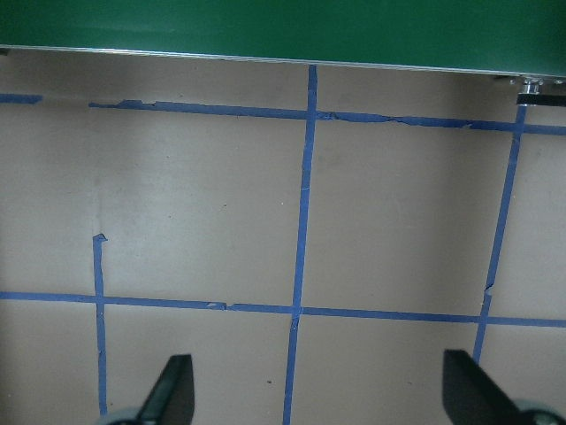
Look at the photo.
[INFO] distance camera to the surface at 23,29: 15.0 in
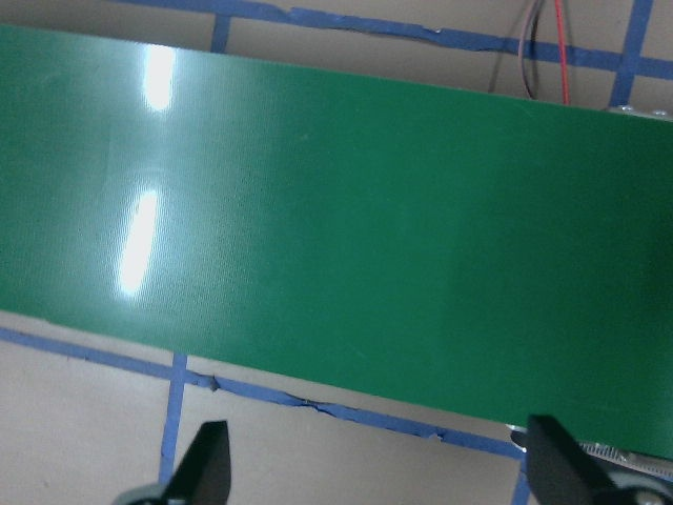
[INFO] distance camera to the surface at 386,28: 11.6 in
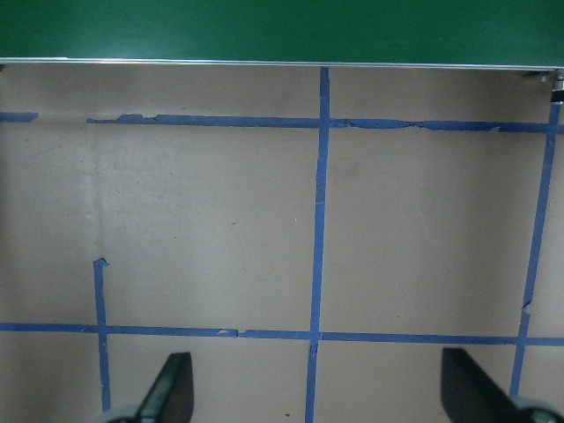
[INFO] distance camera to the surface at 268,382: 19.2 in
